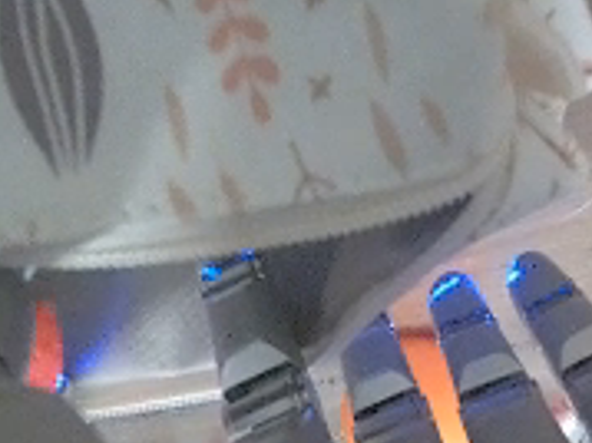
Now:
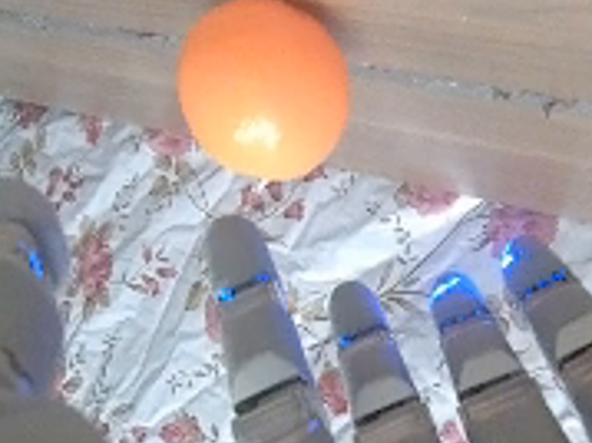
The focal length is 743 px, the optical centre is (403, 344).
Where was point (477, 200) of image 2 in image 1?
hidden
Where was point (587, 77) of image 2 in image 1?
out of view
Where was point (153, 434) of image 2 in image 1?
out of view
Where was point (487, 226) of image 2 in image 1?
out of view
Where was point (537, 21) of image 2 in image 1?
out of view
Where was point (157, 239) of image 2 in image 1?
out of view
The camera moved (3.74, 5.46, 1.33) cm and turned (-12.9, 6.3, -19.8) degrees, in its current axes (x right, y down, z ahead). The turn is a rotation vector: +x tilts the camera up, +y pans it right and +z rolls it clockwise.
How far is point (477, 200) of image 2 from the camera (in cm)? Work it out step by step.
Match in image 1: hidden, so can't triangulate
Estimated depth ≈ 63.6 cm
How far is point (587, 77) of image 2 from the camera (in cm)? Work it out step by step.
Match in image 1: out of view, so can't triangulate
Estimated depth ≈ 32.0 cm
